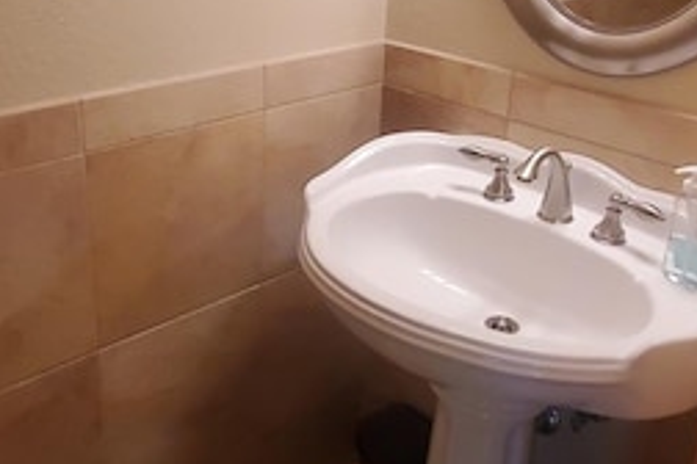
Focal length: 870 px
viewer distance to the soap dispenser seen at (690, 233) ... 1.15 m
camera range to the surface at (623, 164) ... 1.32 m
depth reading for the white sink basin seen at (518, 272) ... 1.34 m
